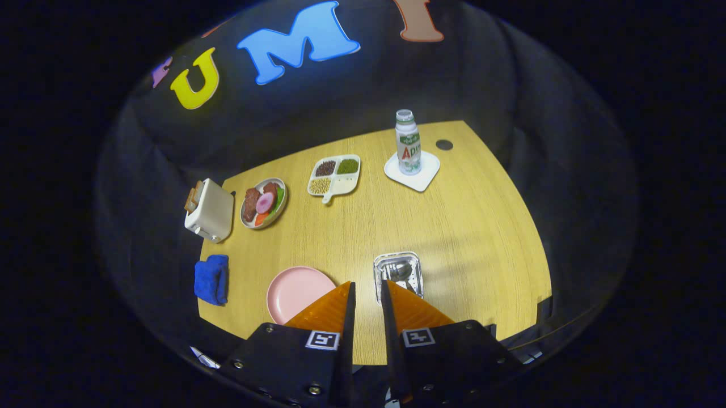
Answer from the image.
The distance between the lens and the surface at (320,216) is 47cm.
Judging by eye, the surface at (227,230) is 49cm from the camera.
Comparing the surface at (493,263) with the surface at (504,147), the nearer to the camera is the surface at (493,263).
The camera sees the surface at (337,293) at a depth of 12cm.
Straight-line distance, the surface at (337,293) to the surface at (493,263): 35cm.
The distance between the lens and the surface at (263,204) is 49cm.
The surface at (338,183) is at a depth of 50cm.
